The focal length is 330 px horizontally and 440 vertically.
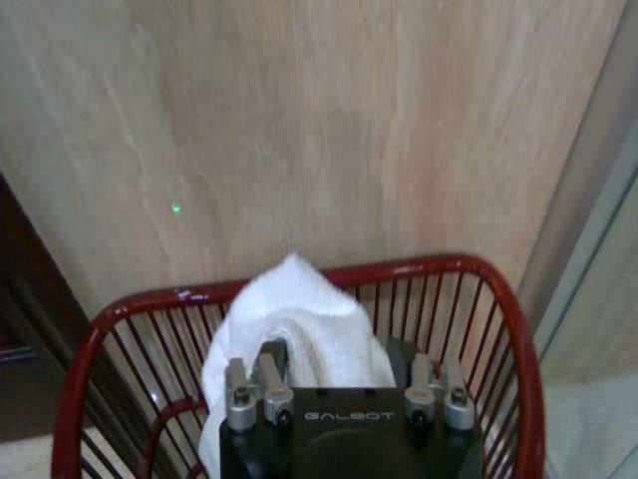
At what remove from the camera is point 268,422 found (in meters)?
0.13

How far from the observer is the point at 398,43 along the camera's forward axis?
24.8 cm

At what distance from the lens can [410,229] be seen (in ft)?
1.10

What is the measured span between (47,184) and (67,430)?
152mm

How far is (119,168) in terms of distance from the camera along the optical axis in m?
0.27

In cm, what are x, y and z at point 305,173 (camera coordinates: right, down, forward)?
(-1.7, -4.9, 29.4)

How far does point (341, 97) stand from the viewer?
264 millimetres

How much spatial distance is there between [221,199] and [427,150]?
0.19 meters

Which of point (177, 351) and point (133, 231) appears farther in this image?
point (177, 351)

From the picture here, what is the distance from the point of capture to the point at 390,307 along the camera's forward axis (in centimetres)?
38.0

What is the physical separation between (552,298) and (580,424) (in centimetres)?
11.1

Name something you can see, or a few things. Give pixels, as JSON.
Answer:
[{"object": "towel", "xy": [294, 317]}]

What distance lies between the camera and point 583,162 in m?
0.30

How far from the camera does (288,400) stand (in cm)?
13.0

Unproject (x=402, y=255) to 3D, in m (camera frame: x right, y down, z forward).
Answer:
(0.084, 0.009, 0.353)

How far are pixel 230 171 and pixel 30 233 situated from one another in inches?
7.06

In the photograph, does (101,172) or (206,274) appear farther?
(206,274)

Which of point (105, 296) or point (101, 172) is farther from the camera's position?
point (105, 296)
